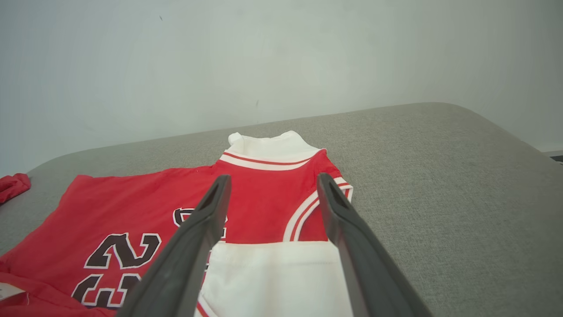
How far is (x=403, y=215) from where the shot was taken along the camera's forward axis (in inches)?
8.27

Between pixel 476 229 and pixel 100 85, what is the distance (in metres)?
0.821

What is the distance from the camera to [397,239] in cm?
19.3

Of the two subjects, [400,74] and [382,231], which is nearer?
[382,231]

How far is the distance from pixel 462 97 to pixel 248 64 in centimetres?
55.4

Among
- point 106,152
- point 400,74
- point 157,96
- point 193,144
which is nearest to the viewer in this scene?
point 193,144

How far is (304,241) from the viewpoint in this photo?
0.193 meters

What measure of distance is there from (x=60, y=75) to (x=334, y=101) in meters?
0.758

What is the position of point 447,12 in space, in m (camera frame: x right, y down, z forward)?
(0.360, -0.315, 0.449)

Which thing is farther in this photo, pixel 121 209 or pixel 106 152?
pixel 106 152

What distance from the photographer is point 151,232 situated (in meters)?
0.235

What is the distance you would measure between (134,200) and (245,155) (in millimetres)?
157

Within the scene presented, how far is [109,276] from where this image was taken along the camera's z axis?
0.671ft

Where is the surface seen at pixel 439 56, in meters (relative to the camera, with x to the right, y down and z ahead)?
(0.374, -0.239, 0.497)

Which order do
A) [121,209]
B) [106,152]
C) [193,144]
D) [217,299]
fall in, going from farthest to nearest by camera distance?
[106,152] → [193,144] → [121,209] → [217,299]

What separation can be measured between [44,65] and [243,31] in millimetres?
568

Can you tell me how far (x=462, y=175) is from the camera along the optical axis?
0.242 meters

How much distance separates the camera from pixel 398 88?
0.544m

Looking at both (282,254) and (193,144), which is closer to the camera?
(282,254)

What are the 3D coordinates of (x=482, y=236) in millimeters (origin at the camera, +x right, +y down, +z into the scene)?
(177, 70, 183)

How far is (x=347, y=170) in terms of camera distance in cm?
27.2

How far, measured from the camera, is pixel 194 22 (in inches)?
19.22

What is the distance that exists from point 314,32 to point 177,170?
1.368 ft
